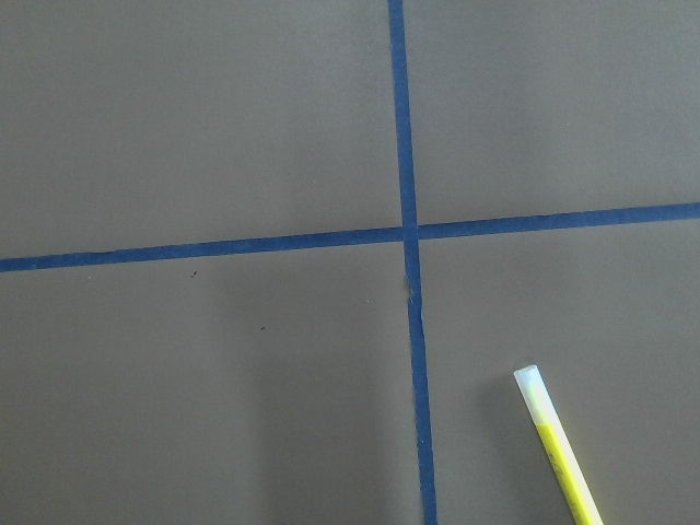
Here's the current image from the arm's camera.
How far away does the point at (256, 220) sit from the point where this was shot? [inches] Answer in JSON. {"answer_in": 14.4}
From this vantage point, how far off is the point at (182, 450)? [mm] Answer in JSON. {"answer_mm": 369}
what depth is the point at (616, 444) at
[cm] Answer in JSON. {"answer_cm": 32.9}
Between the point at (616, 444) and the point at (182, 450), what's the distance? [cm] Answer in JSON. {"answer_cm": 30.0}
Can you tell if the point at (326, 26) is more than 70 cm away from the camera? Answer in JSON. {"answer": false}
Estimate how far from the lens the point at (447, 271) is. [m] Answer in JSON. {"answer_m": 0.346}
